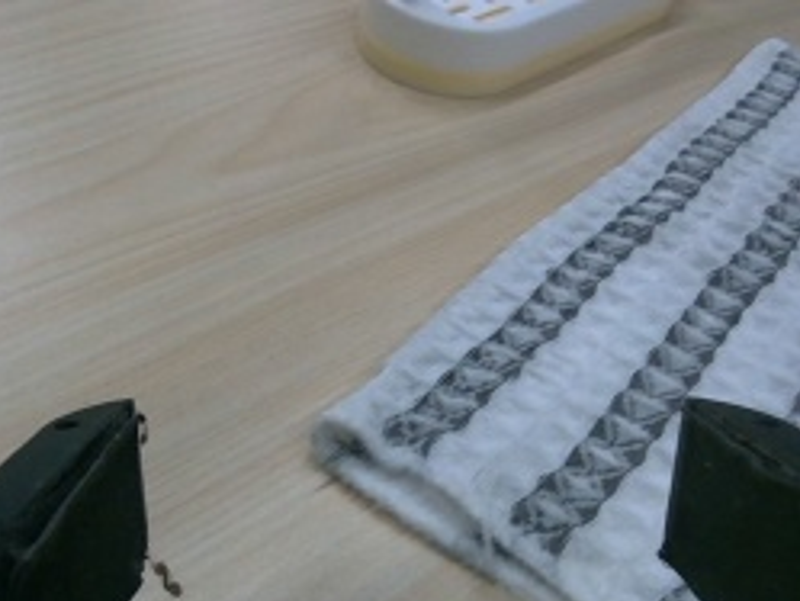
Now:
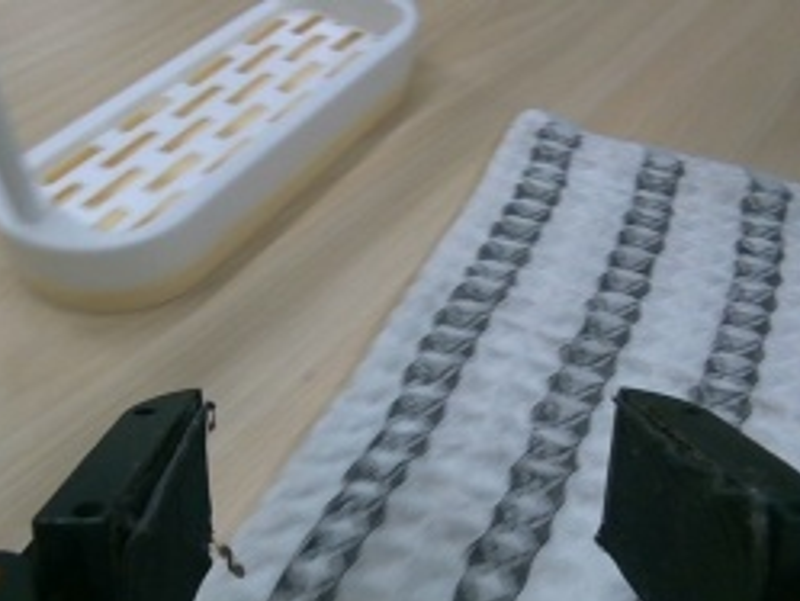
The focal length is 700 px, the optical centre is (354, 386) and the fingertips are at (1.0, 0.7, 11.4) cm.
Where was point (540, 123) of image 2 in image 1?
[781, 48]
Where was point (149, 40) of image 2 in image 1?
out of view
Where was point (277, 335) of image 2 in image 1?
[561, 135]
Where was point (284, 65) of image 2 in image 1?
out of view
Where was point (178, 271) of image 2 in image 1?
[496, 71]
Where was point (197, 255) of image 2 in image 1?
[511, 65]
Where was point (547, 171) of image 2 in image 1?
[784, 80]
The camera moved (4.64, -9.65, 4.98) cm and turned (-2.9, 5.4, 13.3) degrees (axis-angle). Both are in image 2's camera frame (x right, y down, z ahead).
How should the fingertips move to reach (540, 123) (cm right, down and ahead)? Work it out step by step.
Same point in image 1: (781, 48)
Lens distortion: small
Without the rotation = (781, 48) rotated by (2.9, -5.4, -13.3) degrees = (617, -61)
Disparity in y = -61 - 123 = -184 px
Pixels from centre = -61 - 386 = -447 px
Depth = (focal length · move down - pixels from centre · move ahead) / disparity = (700 · (-9.65) - (-447) · 4.98) / (-184) = (-6755 - (-2226.06)) / (-184) = -4528.94 / (-184) = 24.6 cm
Right of the camera = (x - centre x) · depth / focal length = (540 - 354) · 24.6 / 700 = 6.5 cm
Down from the camera = (y - centre y) · depth / focal length = (123 - 386) · 24.6 / 700 = -9.2 cm
From the fingertips = (right, down, depth) - fingertips = (6.5, -9.2, 24.6) - (1.0, 0.7, 11.4) = (5.5, -9.9, 13.2) cm
Between the fingers? no
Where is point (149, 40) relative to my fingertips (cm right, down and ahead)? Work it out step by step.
Same point in image 1: out of view, so can't triangulate
Estimated depth ≈ 26.8 cm
Right of the camera ≈ -7.9 cm
Down from the camera ≈ -13.4 cm
From the fingertips = (right, down, depth) - fingertips = (-7.9, -13.4, 26.8) - (1.0, 0.7, 11.4) = (-8.9, -14.1, 15.4) cm
Between the fingers? no
